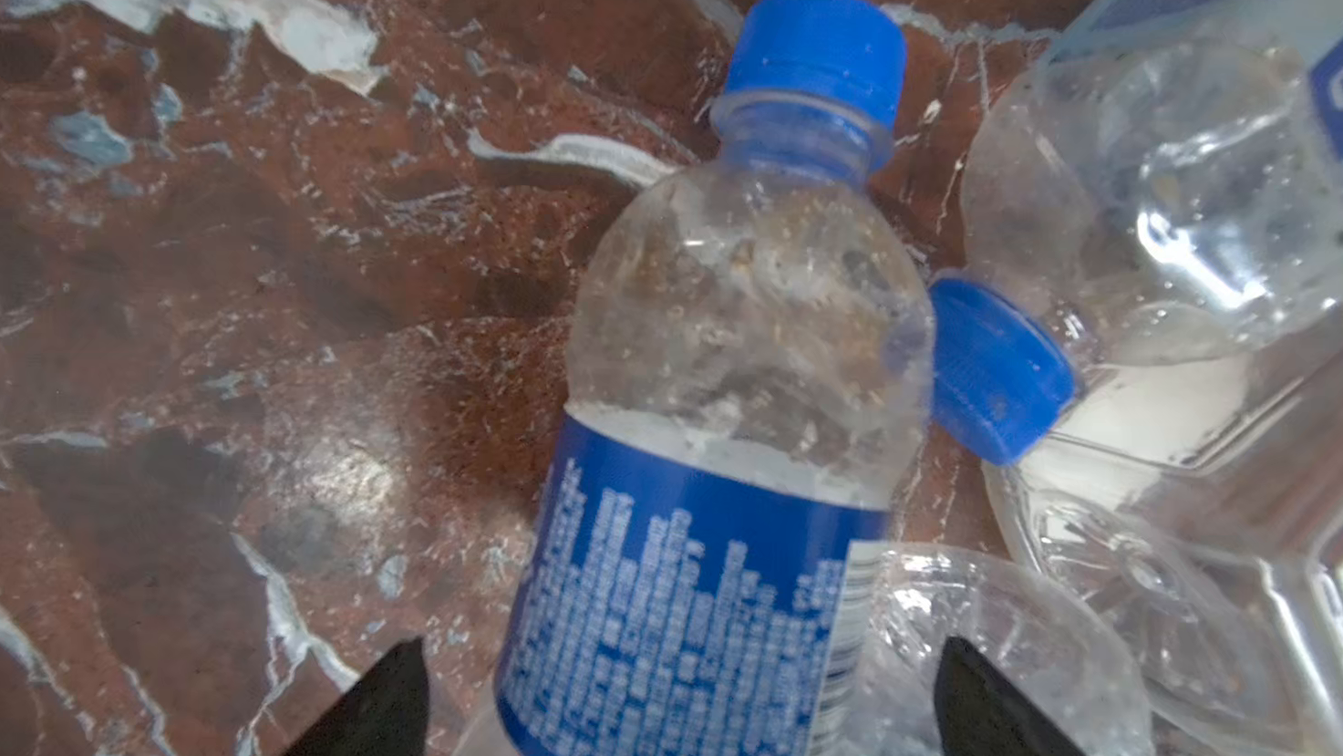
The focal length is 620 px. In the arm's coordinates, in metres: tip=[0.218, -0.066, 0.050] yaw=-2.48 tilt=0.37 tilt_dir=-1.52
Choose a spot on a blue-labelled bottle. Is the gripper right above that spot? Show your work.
Blue-labelled bottle: pixel (649, 747)
Where the gripper would land: (675, 684)
Error right in the picture ≈ -0.007 m
Error up in the picture ≈ 0.006 m, after correcting for the viewing angle (in raw pixels, the point is below the landing spot)
Picture right, in the arm's axes = (cos(yaw), sin(yaw)) = (cos(-2.48), sin(-2.48)) = (-0.789, -0.614)
Picture up, in the arm's axes = (-sin(yaw), cos(yaw)) = (0.614, -0.789)
Move = error right * picture right + error up * picture up = -0.007 * (-0.789, -0.614) + 0.006 * (0.614, -0.789) = (0.009, 0.000) m
Target = tip + move = (0.218, -0.066) + (0.009, 0.000) = (0.227, -0.066) m
Distance to move = sqrt(0.009^2 + 0.000^2) = 0.009 m
Lined up (within 0.02 m)? 0.009 < 0.02, so yes
